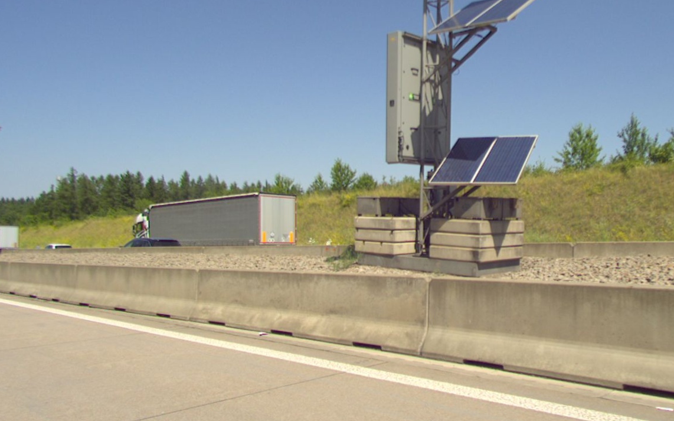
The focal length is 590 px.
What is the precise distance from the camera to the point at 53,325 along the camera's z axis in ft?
38.7

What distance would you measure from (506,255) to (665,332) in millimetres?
3454

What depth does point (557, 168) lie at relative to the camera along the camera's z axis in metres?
39.8

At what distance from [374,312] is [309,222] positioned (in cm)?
2479

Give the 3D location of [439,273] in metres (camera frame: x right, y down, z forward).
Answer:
(1.55, 0.92, 8.69)

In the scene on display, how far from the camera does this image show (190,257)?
16.9 metres

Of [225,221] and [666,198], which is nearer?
[666,198]

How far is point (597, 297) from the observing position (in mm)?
5877

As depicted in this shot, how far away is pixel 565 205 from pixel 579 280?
2884 centimetres

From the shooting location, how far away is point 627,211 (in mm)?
30406

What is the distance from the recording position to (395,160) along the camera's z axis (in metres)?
9.56

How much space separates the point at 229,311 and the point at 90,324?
9.64ft

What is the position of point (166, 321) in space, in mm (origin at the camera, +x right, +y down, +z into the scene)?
(-3321, 2146, 12088)

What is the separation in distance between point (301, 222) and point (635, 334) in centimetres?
2756

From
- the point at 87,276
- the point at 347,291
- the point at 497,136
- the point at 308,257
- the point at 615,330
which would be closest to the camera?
the point at 615,330

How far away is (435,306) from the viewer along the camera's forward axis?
24.7 ft

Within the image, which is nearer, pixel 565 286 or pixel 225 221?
pixel 565 286

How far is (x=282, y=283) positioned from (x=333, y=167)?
48.2m

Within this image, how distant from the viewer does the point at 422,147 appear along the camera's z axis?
32.3 ft

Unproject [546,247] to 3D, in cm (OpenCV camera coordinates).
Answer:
(366, 61, 988)

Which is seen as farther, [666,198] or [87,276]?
[666,198]

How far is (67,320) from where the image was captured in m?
12.7

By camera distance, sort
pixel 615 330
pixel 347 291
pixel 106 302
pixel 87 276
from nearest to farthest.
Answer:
pixel 615 330
pixel 347 291
pixel 106 302
pixel 87 276
